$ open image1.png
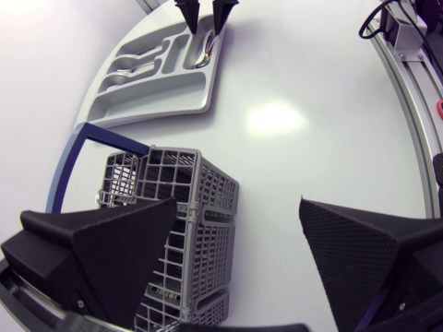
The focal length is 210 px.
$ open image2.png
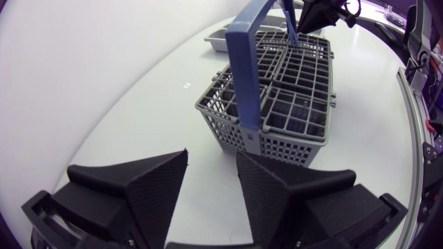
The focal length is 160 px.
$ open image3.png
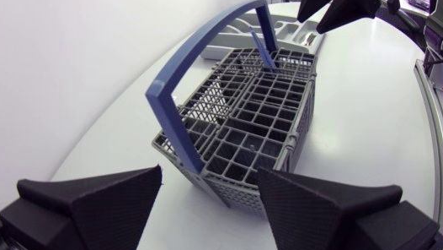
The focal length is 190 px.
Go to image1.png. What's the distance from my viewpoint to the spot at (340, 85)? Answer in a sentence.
The spot at (340, 85) sits 27.1 cm from the camera.
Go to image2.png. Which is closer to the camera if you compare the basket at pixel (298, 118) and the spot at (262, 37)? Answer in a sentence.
Out of the basket at pixel (298, 118) and the spot at (262, 37), closest to the camera is the basket at pixel (298, 118).
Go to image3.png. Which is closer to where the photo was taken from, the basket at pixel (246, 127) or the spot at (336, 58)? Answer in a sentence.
Out of the basket at pixel (246, 127) and the spot at (336, 58), closest to the camera is the basket at pixel (246, 127).
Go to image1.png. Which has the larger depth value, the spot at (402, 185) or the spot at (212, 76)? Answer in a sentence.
Seen from the camera, of the spot at (402, 185) and the spot at (212, 76) the further one is the spot at (212, 76).
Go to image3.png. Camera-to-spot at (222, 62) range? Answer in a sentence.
The spot at (222, 62) lies at roughly 29.0 cm from the camera.
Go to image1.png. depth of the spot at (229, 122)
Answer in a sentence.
The range from the camera to the spot at (229, 122) is 33.4 cm.
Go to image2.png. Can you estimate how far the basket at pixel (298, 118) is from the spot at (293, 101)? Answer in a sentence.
Measured point to point, the spot at (293, 101) and the basket at pixel (298, 118) are 1.8 cm apart.
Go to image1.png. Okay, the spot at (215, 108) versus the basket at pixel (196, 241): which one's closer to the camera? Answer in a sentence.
From the camera's viewpoint, the closer of the spot at (215, 108) and the basket at pixel (196, 241) is the basket at pixel (196, 241).
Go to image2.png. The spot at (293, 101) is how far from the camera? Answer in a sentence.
In camera coordinates, the spot at (293, 101) has a depth of 14.4 cm.
